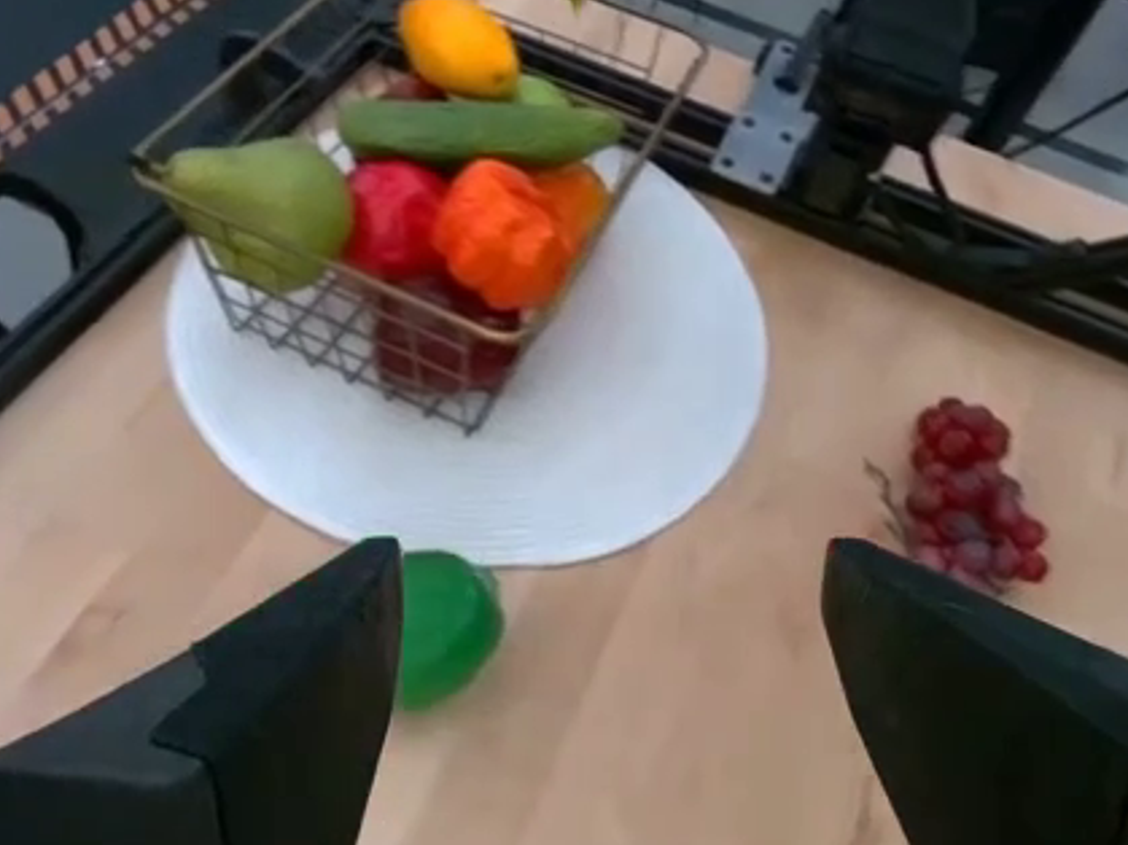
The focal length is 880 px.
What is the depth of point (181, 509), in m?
0.453
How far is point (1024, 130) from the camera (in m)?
2.135
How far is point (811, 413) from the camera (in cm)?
53.9
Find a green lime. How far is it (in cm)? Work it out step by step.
Location: (453, 612)
Edge pixels: (449, 693), (453, 556)
Span in pixels = √((453 - 449)² + (693 - 556)²) = 137 px
True span ≈ 6.0 cm
Depth = focal length · true span / span in pixels = 880 · 6.0 / 137 = 38.5 cm
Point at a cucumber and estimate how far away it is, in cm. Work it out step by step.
Location: (434, 133)
Edge pixels: (340, 133), (620, 133)
Span in pixels = 620 - 340 = 280 px
True span ≈ 16.5 cm
Depth = focal length · true span / span in pixels = 880 · 16.5 / 280 = 51.9 cm
